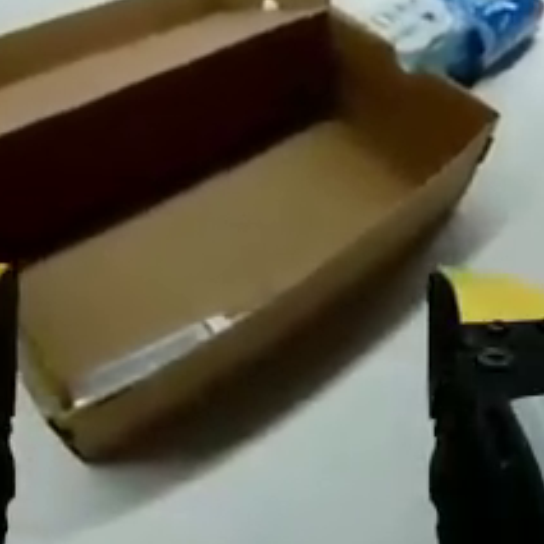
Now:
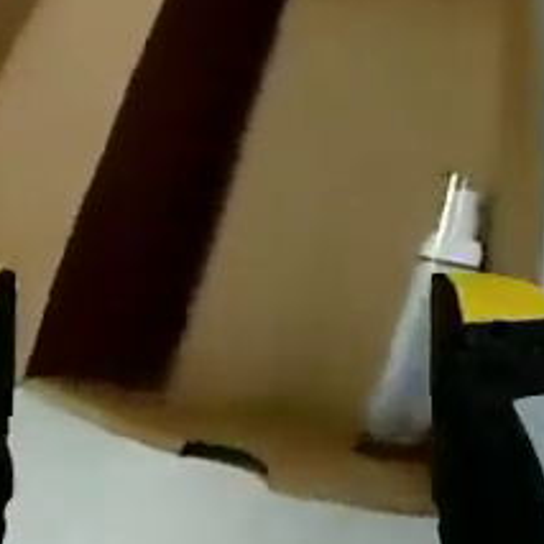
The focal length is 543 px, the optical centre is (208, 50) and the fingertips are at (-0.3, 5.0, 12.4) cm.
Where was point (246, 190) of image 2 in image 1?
[146, 222]
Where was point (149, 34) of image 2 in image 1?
[127, 85]
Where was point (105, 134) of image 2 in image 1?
[58, 110]
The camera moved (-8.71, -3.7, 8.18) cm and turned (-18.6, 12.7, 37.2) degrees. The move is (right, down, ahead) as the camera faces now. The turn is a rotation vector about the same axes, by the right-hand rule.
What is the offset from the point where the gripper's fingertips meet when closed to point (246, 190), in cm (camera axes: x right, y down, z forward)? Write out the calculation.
In image 1: (146, 222)
Lens distortion: small
With the camera's turn undone = (146, 222) rotated by (18.6, -12.7, -37.2) degrees = (95, 94)
Shift in x = 95 - 246 = -151 px
Pixels from centre = 95 - 208 = -113 px
Depth = (focal length · move right - pixels from centre · move ahead) / shift = (543 · (-8.71) - (-113) · 8.18) / (-151) = (-4729.53 - (-924.34)) / (-151) = -3805.19 / (-151) = 25.2 cm
Right of the camera ≈ 1.8 cm
Down from the camera ≈ 6.7 cm
Offset = (right, down, depth) - fingertips = (1.8, 6.7, 25.2) - (-0.3, 5.0, 12.4) = (2.1, 1.7, 12.8) cm
Between the fingers? no
